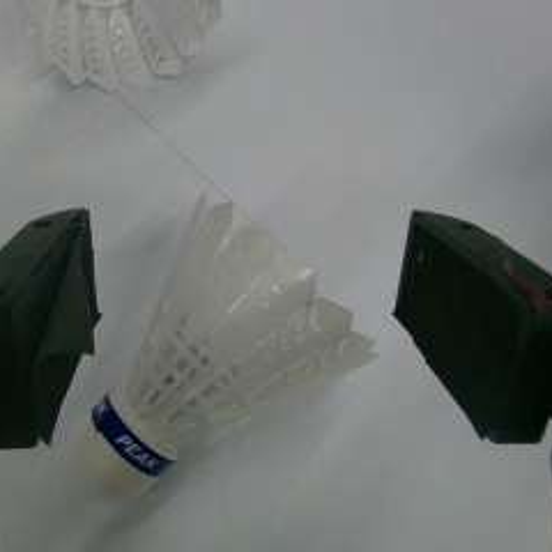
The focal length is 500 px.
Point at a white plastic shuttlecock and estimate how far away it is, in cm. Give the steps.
Location: (116, 42)
Edges: (42, 46), (201, 46)
Span in the image = 201 − 42 = 159 px
Actual span ≈ 5.6 cm
Distance from the camera = focal length × actual span ÷ span in the image = 500 × 5.6 ÷ 159 = 17.6 cm
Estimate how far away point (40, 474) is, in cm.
13.9
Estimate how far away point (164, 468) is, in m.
0.126
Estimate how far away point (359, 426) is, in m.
0.162
